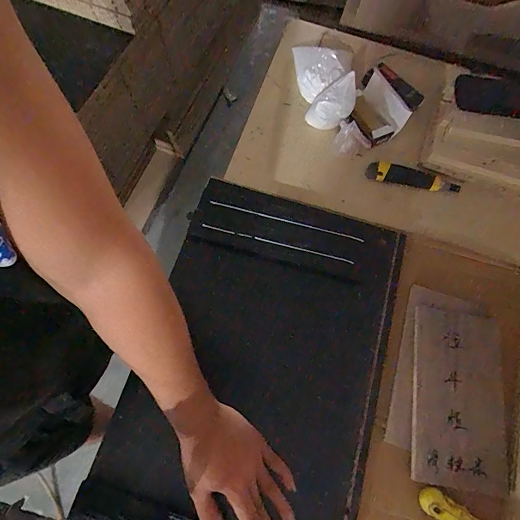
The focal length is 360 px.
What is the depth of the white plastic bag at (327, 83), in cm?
73.2
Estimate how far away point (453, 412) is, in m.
0.534
